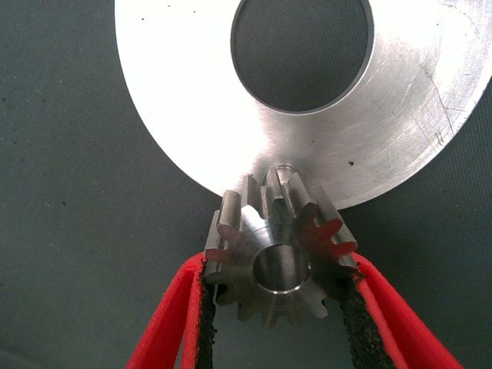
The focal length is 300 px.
1. Would moving the gripper leftward in the image take it from the gear toward the disc?
no
2. Poking the disc so it moves toward the image's vertical centre line: left or right side?
right
3. In a depth image where larger numbers mean farther from the camera, which would have the smaller value, the gear or the disc?
the gear
4. If the camera focused exactly on the disc, would the gear be blurred because it lies in front of the focus or behind the focus?
in front of the focus
